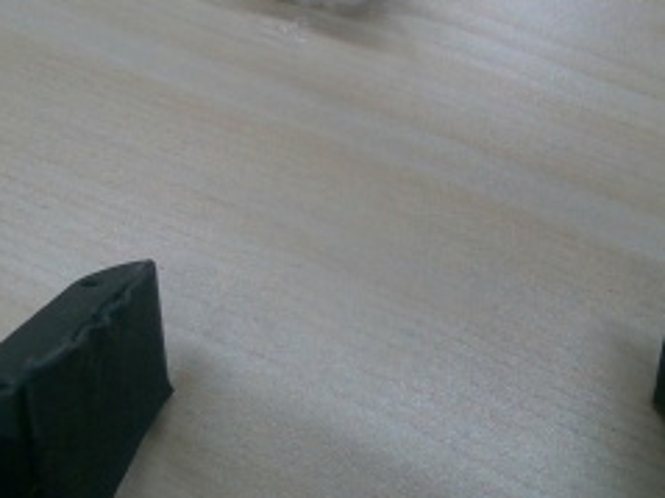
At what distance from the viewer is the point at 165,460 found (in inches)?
3.95

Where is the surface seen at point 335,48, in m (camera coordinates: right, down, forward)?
(0.001, -0.047, 0.142)

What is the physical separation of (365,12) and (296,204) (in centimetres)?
5.7

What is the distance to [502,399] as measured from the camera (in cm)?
10.3

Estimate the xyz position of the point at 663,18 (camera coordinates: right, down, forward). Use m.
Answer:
(0.081, -0.056, 0.143)

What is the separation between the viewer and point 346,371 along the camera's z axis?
0.106 metres

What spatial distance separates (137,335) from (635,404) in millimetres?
82

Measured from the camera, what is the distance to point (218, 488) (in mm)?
98

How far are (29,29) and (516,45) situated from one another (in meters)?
0.117

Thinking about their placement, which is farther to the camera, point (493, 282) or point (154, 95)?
point (154, 95)

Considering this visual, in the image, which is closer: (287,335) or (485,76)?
(287,335)

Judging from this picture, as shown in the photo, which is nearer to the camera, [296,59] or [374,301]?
[374,301]

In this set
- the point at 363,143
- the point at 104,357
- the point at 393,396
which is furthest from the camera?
the point at 363,143

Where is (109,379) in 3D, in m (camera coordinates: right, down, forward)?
(-0.026, 0.015, 0.073)

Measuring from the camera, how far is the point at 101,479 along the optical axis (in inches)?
2.82

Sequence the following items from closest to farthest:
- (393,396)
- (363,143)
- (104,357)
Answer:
(104,357) < (393,396) < (363,143)

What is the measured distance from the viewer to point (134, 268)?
8.2 centimetres

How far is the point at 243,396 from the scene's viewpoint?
0.343 ft

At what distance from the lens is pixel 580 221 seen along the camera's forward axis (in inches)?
4.66

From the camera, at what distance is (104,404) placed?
7.2 centimetres

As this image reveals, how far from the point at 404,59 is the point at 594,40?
0.150 ft

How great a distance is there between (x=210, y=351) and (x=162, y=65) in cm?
7.1

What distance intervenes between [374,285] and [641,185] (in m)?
0.060
